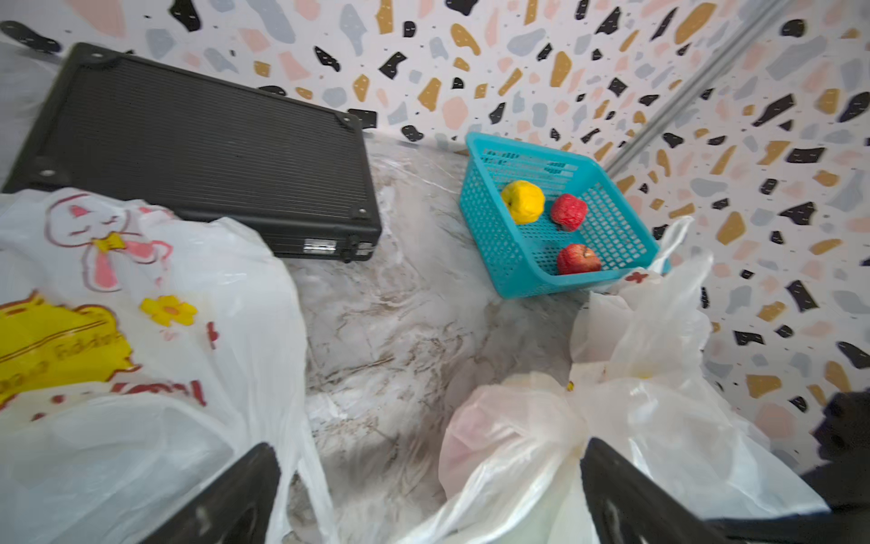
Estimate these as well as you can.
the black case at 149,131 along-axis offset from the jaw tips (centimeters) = 25
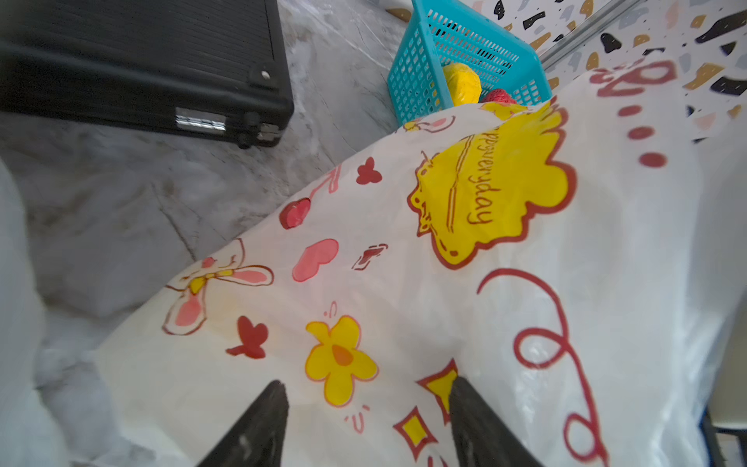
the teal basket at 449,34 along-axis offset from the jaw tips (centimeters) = 39
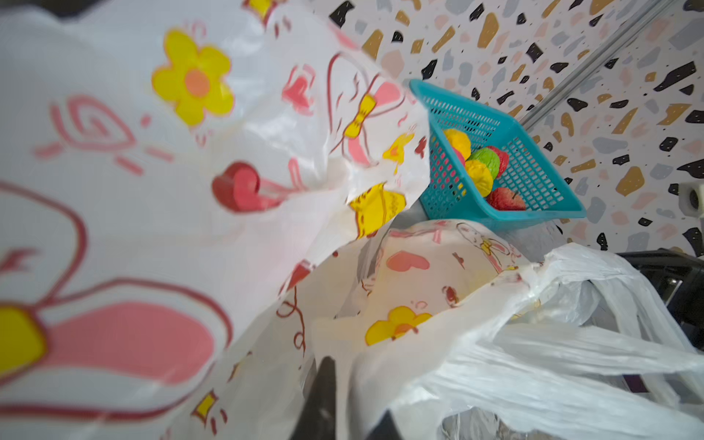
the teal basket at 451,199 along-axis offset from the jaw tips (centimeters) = 27
